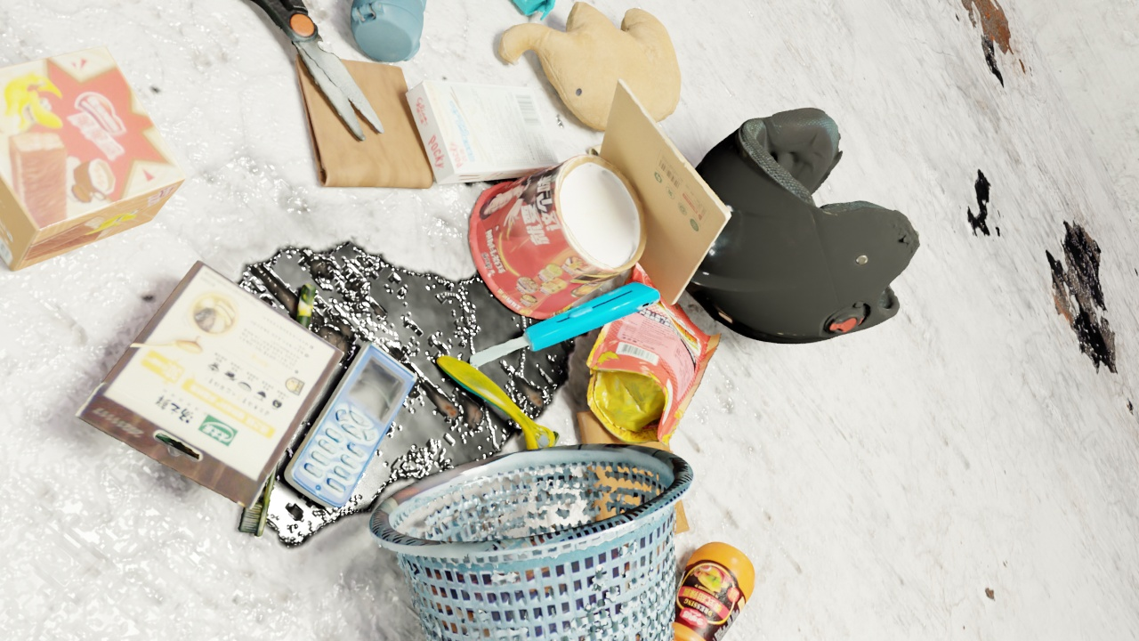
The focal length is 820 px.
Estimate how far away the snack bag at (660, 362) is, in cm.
80.5
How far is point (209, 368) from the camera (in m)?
0.499
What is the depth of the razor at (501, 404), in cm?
69.6
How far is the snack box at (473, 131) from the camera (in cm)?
75.2
